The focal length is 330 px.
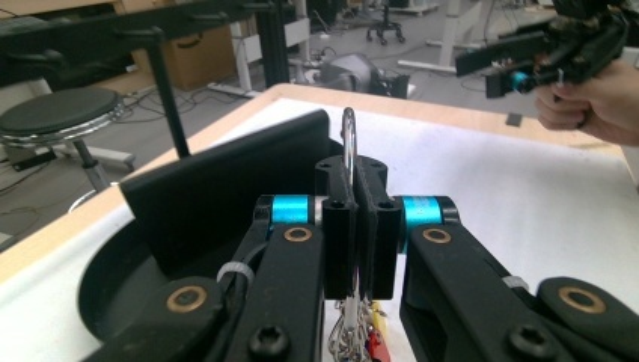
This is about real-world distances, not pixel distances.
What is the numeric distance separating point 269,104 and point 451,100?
177.2cm

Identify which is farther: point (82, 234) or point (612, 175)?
point (612, 175)

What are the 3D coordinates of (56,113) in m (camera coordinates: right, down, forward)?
(-0.715, -0.179, 0.884)

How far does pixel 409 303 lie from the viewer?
0.261 ft

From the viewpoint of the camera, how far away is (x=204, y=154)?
0.850 ft

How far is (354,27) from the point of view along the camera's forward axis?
3.73 meters

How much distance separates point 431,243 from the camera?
0.234 ft

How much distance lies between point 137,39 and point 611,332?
0.909 feet

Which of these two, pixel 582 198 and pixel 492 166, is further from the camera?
pixel 492 166

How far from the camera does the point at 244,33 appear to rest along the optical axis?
80.73 inches

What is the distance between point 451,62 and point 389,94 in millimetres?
972

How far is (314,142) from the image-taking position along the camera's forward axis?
320 millimetres

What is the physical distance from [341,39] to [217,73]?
1491 mm

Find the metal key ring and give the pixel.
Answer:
(348, 142)

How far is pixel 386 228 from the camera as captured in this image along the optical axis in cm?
8.2

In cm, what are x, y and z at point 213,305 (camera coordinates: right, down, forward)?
(-1.8, 2.2, 5.6)

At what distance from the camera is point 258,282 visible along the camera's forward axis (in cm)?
6.0

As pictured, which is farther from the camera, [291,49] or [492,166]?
[291,49]
